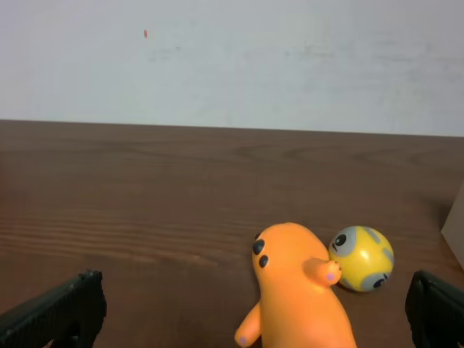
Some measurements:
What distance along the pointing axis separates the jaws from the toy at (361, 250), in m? 0.153m
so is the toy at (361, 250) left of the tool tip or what no
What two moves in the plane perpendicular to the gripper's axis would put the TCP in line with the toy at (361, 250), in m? 0.098m to the right, then 0.109m down
